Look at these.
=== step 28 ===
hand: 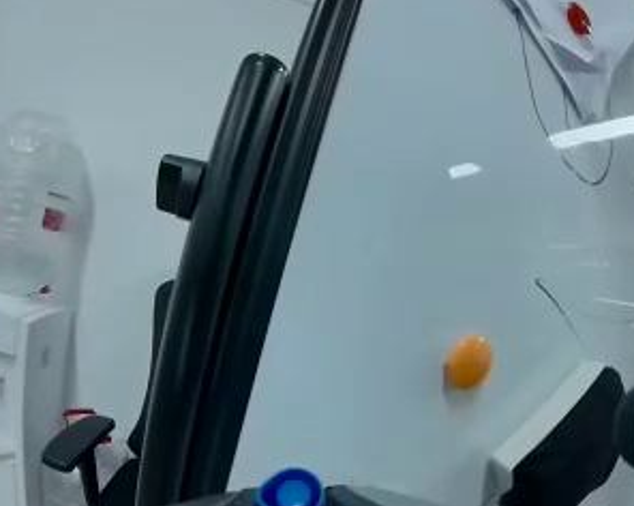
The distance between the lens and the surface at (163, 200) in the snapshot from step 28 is 12.3 cm.
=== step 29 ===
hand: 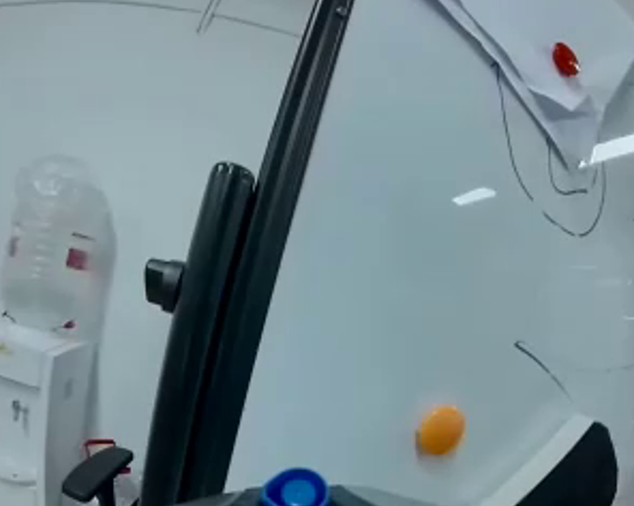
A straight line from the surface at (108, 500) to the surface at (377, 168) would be 92.2 cm long.
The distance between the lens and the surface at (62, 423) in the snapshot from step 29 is 68.0 cm.
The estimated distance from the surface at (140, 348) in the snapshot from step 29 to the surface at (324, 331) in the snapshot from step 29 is 100.1 cm.
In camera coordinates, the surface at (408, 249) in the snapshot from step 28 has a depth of 15.3 cm.
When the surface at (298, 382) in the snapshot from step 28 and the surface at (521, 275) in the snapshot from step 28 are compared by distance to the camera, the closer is the surface at (298, 382) in the snapshot from step 28.
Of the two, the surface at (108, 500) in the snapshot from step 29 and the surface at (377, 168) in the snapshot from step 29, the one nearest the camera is the surface at (377, 168) in the snapshot from step 29.
